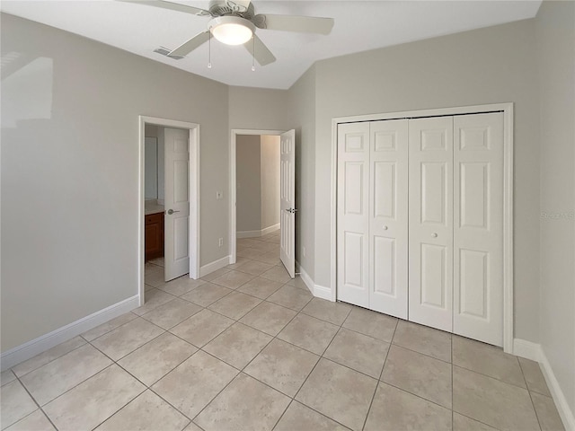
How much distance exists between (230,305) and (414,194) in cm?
231

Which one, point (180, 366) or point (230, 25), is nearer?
point (230, 25)

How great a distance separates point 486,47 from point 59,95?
3680 millimetres

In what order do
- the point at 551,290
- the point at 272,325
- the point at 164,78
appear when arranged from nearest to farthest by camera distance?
the point at 551,290
the point at 272,325
the point at 164,78

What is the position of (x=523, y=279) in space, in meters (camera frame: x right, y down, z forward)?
(1.94, 0.53, 2.18)

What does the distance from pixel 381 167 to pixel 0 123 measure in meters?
3.22

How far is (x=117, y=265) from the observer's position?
2836 mm

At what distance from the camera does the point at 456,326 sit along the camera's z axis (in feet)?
8.09

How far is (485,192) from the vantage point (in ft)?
7.49

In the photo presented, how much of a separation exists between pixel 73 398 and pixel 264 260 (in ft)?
10.0

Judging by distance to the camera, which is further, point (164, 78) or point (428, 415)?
point (164, 78)

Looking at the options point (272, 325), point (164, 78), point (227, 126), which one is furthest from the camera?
point (227, 126)

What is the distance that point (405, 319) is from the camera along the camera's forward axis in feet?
8.93

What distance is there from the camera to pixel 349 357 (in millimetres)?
2180

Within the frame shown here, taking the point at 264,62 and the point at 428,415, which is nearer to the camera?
the point at 428,415

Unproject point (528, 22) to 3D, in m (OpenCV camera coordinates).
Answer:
(1.91, -1.53, 2.10)

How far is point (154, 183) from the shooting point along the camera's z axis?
16.4ft

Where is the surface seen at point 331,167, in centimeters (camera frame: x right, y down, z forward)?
(50, -54, 300)

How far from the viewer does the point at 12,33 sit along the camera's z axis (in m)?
2.05

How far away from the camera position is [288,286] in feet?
11.7

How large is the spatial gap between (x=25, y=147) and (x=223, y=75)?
2.33m

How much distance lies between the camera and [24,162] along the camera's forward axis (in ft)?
7.01

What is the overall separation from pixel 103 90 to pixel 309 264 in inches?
117
